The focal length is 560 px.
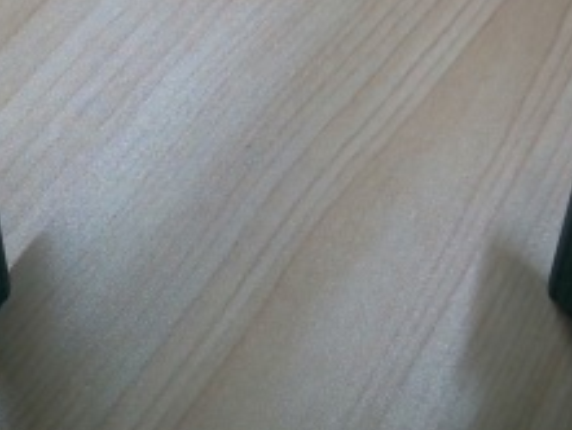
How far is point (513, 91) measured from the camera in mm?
115

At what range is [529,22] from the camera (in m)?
0.12

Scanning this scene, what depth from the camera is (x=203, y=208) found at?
0.10 meters

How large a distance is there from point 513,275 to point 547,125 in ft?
0.11

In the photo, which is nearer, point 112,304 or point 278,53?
point 112,304

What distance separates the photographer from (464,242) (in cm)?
10.3

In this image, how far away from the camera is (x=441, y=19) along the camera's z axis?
0.12m

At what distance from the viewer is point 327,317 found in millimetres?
96

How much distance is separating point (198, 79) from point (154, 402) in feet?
0.20

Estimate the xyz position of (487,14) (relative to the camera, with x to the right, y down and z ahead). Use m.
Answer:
(0.043, -0.043, 0.122)

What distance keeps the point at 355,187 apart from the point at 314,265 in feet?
0.06

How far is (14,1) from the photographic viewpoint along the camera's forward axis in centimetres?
11.4

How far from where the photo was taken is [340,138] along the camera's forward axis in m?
0.11

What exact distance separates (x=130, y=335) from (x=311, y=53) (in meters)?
0.07

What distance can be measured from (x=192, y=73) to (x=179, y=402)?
62mm

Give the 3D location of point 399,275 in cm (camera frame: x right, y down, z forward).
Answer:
(2.0, 1.1, 10.0)

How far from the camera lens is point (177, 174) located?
10.3 cm

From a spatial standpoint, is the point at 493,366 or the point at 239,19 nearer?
the point at 493,366

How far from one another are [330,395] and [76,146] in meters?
0.06

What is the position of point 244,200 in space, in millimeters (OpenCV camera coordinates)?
(-8, -3, 102)
